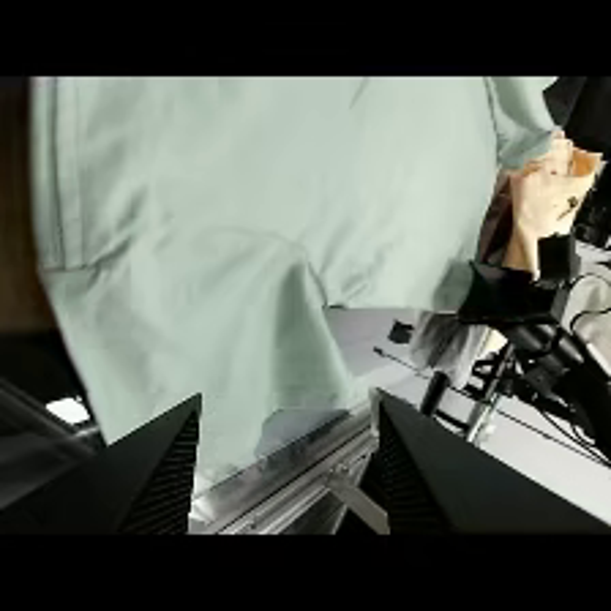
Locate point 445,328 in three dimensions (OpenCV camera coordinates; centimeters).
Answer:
(21.8, 1.8, 88.5)

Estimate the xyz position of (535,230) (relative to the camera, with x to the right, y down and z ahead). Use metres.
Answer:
(0.320, -0.108, 0.835)

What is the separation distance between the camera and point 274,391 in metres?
0.414

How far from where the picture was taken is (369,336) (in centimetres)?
57.1

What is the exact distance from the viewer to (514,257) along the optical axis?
84.0 cm

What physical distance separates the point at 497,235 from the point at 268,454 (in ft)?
1.664

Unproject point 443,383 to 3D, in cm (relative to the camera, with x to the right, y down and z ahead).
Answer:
(25.1, 10.8, 103.7)

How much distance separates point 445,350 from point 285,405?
526 mm

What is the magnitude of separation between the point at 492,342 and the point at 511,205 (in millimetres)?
200

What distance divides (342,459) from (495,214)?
39.8 centimetres

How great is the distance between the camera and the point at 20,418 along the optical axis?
0.813 feet

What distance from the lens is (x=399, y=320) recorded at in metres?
0.643

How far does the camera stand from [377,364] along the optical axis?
647mm

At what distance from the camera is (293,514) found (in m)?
0.509

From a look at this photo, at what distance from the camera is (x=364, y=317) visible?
0.534 meters

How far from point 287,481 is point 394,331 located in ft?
0.654

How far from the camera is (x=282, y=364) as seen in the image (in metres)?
0.403
